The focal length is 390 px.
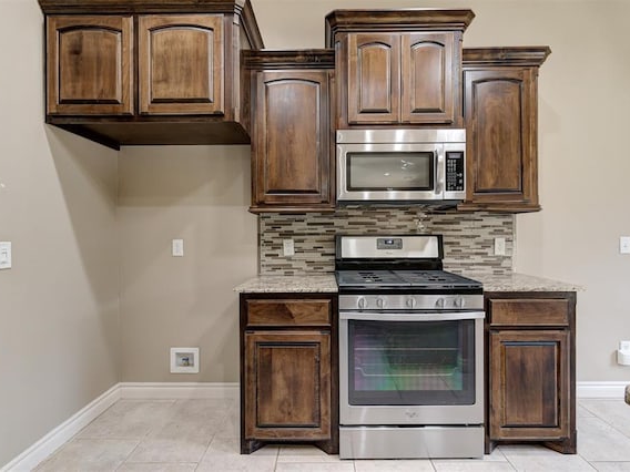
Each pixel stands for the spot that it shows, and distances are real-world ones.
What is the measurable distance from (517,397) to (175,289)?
2.18m

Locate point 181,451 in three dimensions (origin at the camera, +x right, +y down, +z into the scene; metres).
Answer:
(-0.70, 1.14, 2.09)

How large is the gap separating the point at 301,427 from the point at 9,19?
2.39m

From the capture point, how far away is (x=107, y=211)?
2.64 m

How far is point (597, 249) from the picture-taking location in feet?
8.85

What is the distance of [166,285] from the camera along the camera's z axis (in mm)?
2760

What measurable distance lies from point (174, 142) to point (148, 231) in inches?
25.1

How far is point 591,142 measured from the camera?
106 inches

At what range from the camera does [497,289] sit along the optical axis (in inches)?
79.4

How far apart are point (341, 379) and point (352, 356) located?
0.43ft

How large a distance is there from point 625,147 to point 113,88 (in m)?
3.24

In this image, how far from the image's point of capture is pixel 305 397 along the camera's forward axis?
2030mm

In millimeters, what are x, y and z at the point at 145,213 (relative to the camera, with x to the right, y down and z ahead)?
(-1169, -157, 2753)

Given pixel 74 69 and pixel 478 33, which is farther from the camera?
pixel 478 33

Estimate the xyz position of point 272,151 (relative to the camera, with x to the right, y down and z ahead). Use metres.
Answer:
(-0.25, -0.50, 2.35)

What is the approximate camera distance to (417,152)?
7.41 ft

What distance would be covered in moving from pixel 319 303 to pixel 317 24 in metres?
1.94

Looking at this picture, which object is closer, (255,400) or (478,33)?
(255,400)

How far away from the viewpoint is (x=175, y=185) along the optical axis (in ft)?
9.01

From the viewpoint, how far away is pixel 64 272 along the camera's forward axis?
86.9 inches

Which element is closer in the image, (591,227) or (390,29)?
(390,29)
